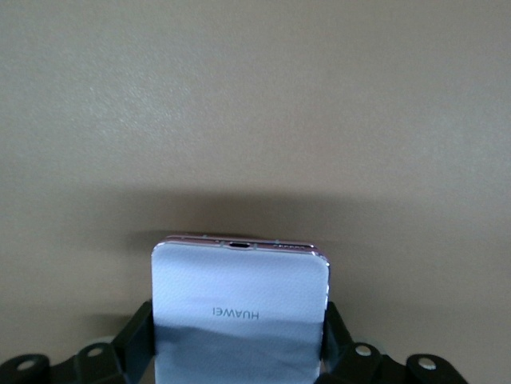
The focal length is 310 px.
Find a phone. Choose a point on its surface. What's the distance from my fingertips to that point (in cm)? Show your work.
Where the fingertips would meet: pixel (238, 312), depth ~ 16.4 cm
Phone: pixel (240, 303), depth ~ 13.1 cm
Forward = object depth - fingertip depth = 13.1 - 16.4 = -3.3 cm
Right of the fingertips ~ 0.3 cm
Down from the fingertips ~ -1.6 cm
Straight-line distance = sqrt(forward**2 + right**2 + down**2) = sqrt((-3.3)**2 + 0.3**2 + (-1.6)**2) = 3.7 cm
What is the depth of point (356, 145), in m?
0.155
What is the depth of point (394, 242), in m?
0.164
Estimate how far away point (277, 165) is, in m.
0.151
